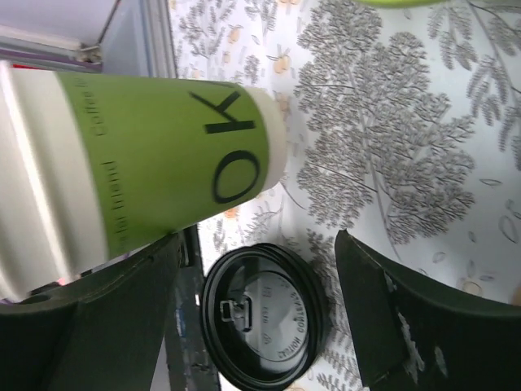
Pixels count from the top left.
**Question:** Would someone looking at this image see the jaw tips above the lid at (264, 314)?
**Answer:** yes

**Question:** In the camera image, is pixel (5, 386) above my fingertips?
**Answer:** no

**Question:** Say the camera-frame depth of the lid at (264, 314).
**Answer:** ~21.6 cm

